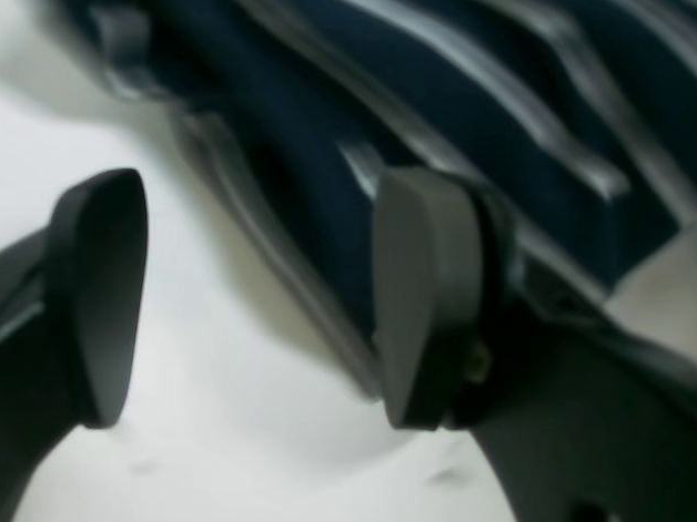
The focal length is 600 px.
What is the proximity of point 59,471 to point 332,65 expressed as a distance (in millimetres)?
162

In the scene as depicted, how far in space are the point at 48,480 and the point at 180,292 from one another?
7.7 cm

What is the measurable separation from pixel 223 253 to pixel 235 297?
0.054ft

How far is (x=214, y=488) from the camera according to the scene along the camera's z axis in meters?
0.208

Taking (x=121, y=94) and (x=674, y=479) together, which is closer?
(x=674, y=479)

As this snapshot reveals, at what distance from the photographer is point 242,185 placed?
202 millimetres

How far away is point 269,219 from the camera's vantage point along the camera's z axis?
0.205m

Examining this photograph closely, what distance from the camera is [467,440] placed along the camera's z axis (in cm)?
23.1

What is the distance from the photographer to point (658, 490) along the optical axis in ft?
0.215

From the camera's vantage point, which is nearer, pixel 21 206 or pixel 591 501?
pixel 591 501

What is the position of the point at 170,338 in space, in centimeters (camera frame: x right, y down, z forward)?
(-6.3, 2.7, 20.7)

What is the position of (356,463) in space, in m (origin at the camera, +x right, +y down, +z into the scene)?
(0.002, 0.073, 0.221)

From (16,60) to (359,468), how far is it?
0.625 ft

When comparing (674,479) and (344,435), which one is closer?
(674,479)

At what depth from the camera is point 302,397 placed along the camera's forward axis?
0.218 meters

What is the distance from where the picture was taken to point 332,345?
8.72 inches

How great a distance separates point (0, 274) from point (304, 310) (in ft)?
0.469

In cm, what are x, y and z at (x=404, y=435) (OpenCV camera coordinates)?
(1.9, 6.3, 22.6)

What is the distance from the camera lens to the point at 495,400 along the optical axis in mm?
91

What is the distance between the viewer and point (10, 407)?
0.074 m
